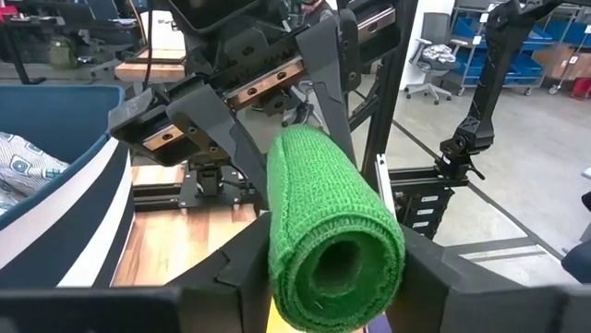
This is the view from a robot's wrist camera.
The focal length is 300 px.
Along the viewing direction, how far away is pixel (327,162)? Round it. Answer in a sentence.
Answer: Seen from the camera, pixel (327,162) lies at a depth of 4 inches.
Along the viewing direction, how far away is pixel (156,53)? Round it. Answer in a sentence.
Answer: Seen from the camera, pixel (156,53) lies at a depth of 73 inches.
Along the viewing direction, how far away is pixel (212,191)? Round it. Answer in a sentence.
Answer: Seen from the camera, pixel (212,191) lies at a depth of 25 inches.
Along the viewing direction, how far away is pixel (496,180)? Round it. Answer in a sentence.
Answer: Seen from the camera, pixel (496,180) lies at a depth of 99 inches.
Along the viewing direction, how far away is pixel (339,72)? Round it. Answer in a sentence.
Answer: Seen from the camera, pixel (339,72) lies at a depth of 6 inches.
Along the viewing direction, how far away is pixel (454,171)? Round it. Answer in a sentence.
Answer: Seen from the camera, pixel (454,171) lies at a depth of 30 inches.
